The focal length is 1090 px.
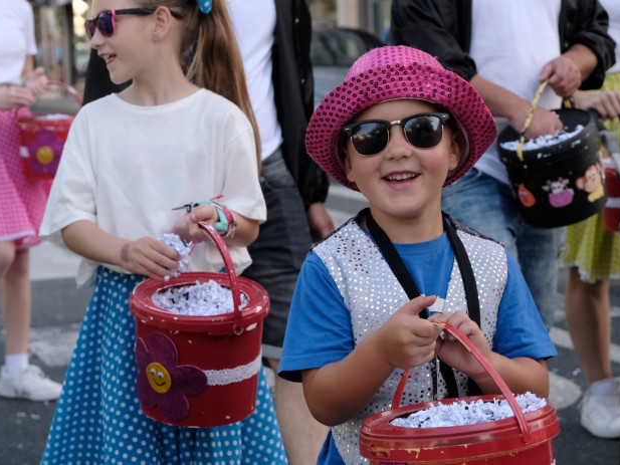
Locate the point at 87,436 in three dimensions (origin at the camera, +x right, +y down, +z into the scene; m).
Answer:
(-0.69, 0.64, 3.38)

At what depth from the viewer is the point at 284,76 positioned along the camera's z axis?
3.91 m

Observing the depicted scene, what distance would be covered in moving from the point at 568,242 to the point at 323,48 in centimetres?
979

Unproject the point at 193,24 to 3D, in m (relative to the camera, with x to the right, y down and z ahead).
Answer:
(-0.37, -0.66, 3.45)

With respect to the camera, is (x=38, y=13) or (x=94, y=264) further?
(x=38, y=13)

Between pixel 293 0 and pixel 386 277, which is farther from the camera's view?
pixel 293 0

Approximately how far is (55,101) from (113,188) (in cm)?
2886

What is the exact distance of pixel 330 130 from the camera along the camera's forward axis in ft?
7.88

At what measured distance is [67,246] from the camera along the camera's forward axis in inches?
128

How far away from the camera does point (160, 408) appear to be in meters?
2.94

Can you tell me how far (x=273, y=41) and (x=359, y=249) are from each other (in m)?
1.75

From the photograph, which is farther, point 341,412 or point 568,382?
point 568,382

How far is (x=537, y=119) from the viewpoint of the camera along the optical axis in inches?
146

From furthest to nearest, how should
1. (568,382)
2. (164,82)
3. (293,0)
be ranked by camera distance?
(568,382) > (293,0) > (164,82)

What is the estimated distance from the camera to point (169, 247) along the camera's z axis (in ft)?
9.78

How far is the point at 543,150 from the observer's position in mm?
3579

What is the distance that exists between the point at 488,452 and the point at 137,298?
53.8 inches

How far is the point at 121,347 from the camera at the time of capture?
323 cm

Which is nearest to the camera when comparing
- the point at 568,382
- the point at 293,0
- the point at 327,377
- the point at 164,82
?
the point at 327,377

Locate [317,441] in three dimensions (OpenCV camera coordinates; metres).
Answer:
(0.02, 0.71, 3.68)

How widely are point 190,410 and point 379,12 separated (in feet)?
74.3

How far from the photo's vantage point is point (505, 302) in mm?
2413

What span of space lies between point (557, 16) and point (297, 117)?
1.01m
